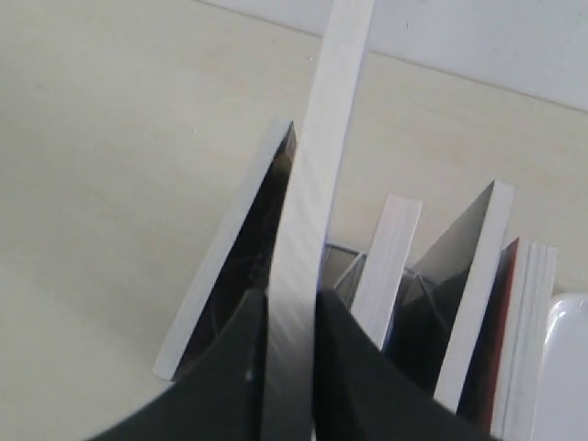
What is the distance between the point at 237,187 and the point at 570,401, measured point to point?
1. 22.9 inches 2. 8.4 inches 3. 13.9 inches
3

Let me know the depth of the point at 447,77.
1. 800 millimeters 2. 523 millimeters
2

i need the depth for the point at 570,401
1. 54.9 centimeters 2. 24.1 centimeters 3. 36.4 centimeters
3

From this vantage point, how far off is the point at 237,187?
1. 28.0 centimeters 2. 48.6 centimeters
2

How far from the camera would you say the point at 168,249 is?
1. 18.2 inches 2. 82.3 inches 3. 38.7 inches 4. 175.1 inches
1

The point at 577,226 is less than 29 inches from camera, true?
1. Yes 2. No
1

